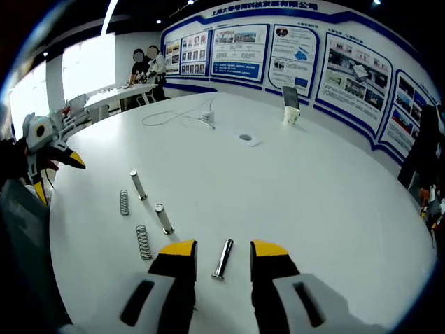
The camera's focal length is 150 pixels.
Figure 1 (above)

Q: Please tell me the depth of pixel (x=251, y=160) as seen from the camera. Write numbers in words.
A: Fourteen inches.
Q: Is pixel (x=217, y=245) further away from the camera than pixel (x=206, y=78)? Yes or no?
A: No.
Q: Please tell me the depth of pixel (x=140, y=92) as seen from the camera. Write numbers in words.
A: Sixty-seven inches.
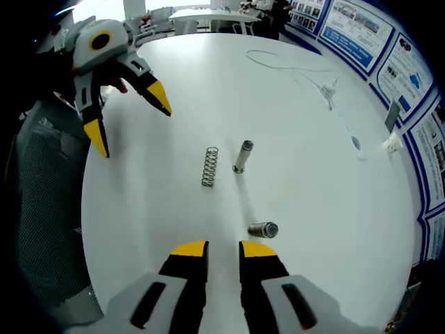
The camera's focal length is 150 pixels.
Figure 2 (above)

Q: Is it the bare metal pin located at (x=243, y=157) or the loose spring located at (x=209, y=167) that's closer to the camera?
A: The bare metal pin.
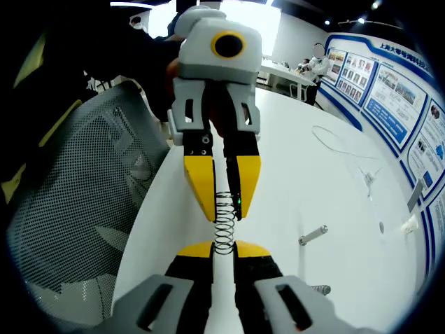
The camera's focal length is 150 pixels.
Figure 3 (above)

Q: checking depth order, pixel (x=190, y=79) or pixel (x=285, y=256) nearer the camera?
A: Pixel (x=190, y=79).
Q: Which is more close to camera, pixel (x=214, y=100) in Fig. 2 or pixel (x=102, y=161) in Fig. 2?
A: Pixel (x=102, y=161) in Fig. 2.
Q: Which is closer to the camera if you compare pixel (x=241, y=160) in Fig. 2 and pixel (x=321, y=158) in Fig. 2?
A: Pixel (x=241, y=160) in Fig. 2.
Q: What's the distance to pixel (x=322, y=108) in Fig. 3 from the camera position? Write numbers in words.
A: One hundred thirteen inches.
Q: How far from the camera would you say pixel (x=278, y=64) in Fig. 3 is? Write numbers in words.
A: Ninety-five inches.
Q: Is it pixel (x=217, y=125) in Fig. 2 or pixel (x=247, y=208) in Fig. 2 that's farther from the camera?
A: Pixel (x=217, y=125) in Fig. 2.
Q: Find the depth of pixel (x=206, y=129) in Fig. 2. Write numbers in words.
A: Nine inches.
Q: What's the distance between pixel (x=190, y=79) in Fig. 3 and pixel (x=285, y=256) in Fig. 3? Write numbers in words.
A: Ten inches.
